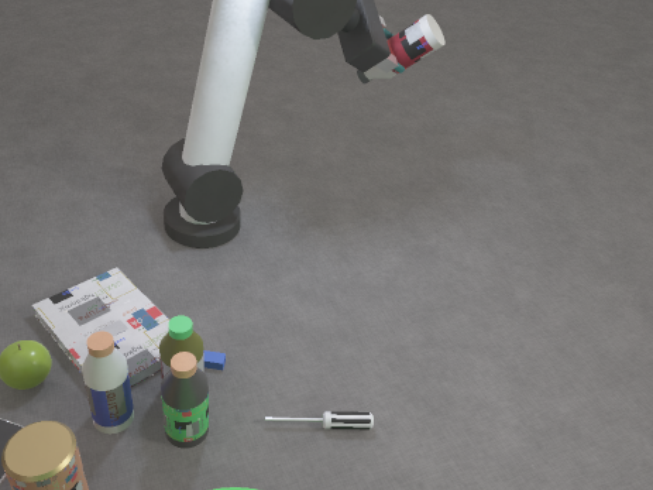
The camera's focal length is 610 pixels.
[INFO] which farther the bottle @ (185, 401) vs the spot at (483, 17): The spot at (483, 17)
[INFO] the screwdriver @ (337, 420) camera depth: 81.4 cm
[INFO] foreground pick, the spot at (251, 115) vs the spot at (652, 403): The spot at (652, 403)
